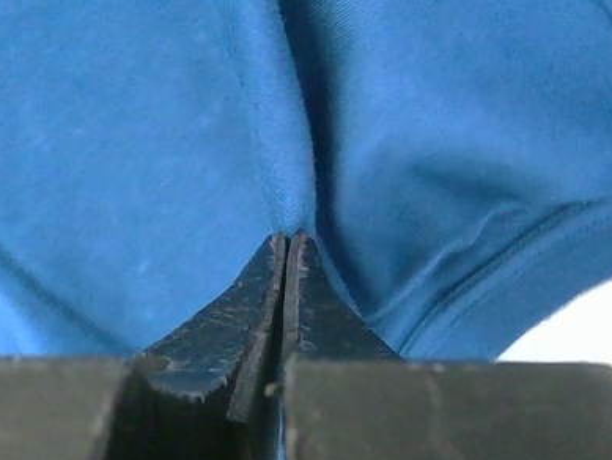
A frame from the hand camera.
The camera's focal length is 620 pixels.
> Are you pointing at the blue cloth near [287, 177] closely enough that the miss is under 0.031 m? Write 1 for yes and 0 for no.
1
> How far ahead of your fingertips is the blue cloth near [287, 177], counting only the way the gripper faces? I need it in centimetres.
1.2 cm
